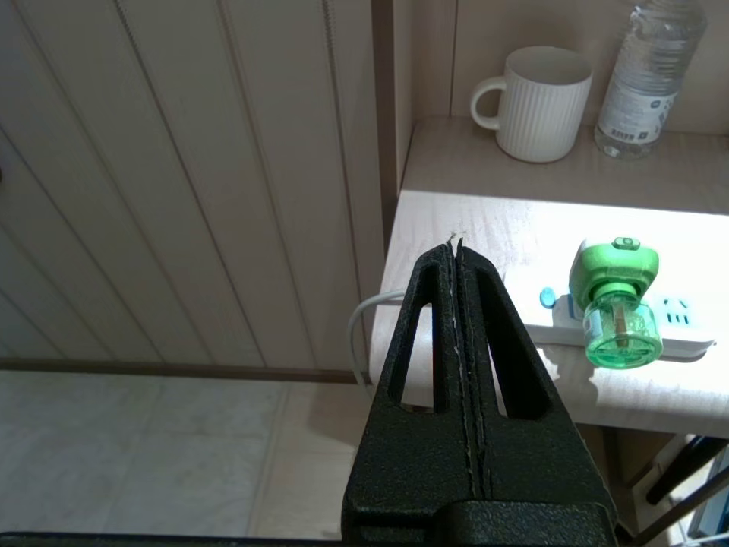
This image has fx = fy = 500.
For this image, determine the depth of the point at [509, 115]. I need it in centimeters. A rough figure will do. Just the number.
51

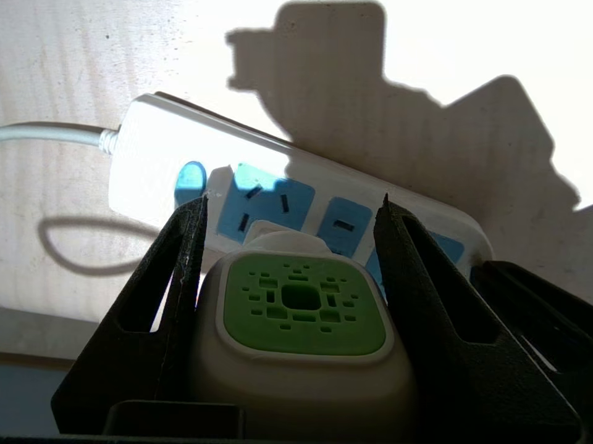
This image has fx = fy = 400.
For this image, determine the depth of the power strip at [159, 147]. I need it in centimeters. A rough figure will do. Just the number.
18

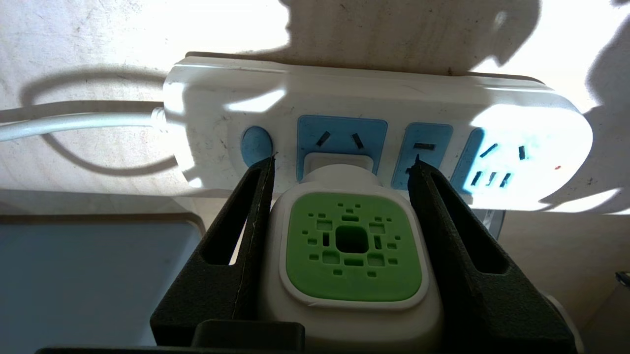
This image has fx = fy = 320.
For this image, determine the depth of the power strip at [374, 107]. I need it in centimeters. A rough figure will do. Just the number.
12

